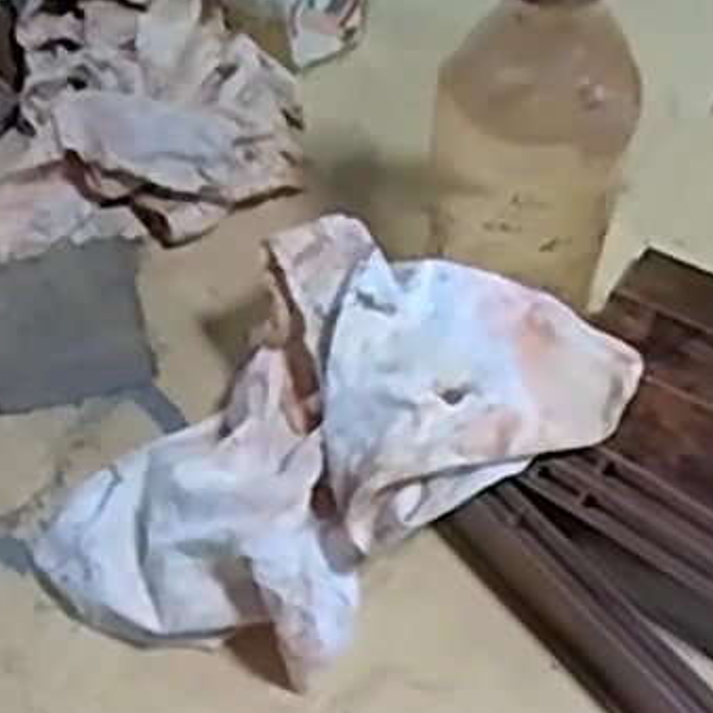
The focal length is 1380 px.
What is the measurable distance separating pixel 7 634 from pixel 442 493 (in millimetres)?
181

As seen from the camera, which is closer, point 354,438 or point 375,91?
point 354,438

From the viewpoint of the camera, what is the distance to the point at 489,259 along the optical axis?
0.527 meters

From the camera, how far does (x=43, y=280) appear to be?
0.591 meters

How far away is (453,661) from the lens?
0.521 m

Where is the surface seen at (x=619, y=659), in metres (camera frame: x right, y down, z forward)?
(0.095, 0.110, 0.494)

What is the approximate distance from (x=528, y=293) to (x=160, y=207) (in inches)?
7.04

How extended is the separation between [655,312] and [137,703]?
0.850 ft

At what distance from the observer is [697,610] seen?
1.614ft

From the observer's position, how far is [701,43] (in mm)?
685

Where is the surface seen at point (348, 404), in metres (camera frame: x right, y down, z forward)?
(-0.003, 0.018, 0.510)

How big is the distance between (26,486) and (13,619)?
5.9cm

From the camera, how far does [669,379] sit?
1.821 feet

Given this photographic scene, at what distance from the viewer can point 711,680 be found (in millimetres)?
492

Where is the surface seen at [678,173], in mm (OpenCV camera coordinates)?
(150, -85, 652)

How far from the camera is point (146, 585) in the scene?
1.652 ft

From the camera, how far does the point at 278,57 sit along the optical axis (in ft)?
2.209

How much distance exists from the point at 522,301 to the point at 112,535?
17.8 centimetres

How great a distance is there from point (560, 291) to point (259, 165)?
0.156 m
